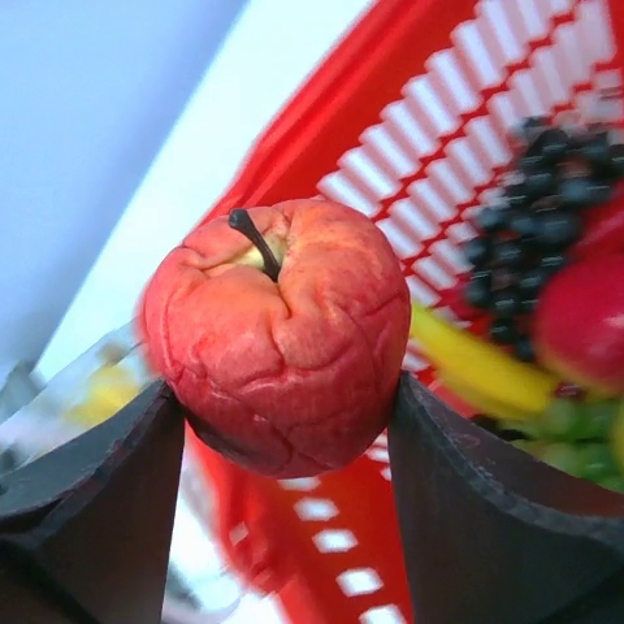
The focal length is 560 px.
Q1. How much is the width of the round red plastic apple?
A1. 2.3in.

